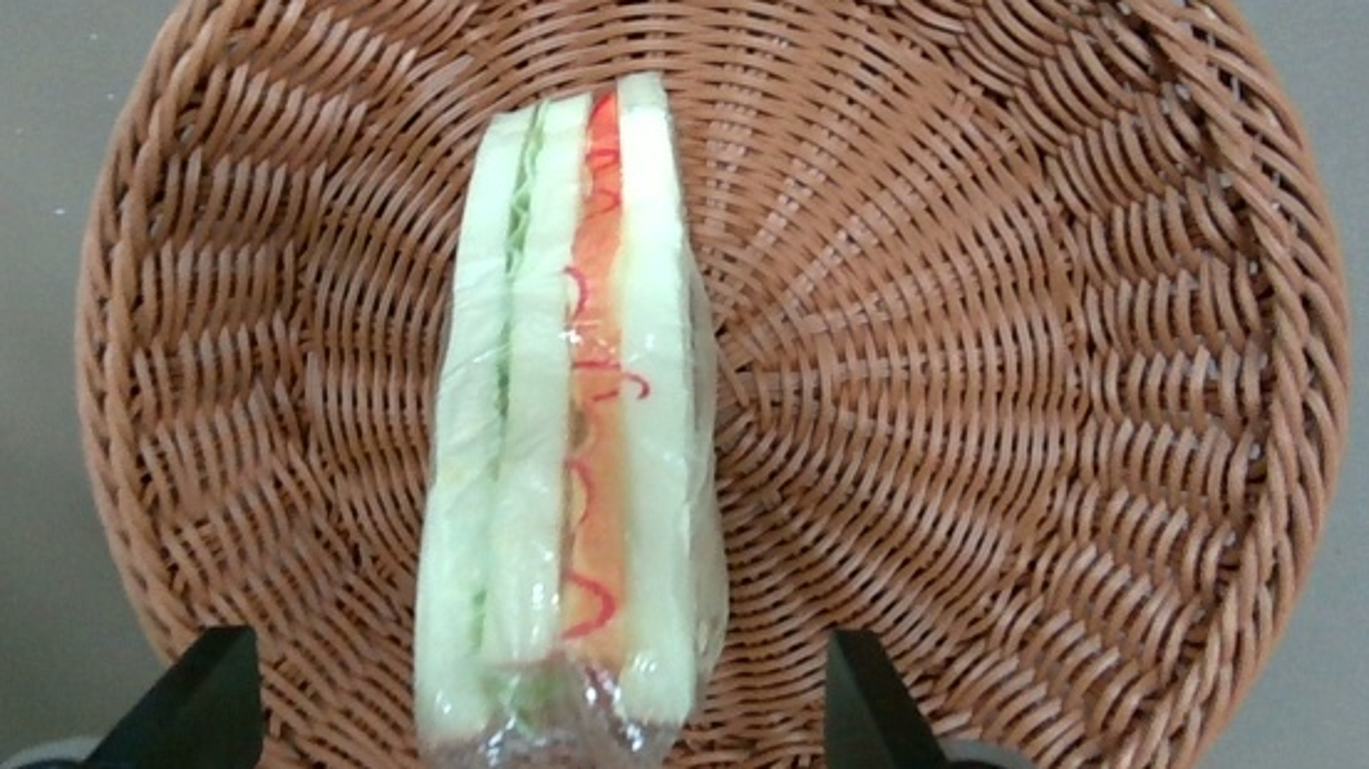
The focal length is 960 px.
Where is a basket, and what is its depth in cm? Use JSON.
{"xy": [985, 276], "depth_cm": 25.0}
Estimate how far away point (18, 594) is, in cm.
31.2
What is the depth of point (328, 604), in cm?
27.4
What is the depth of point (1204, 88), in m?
0.199
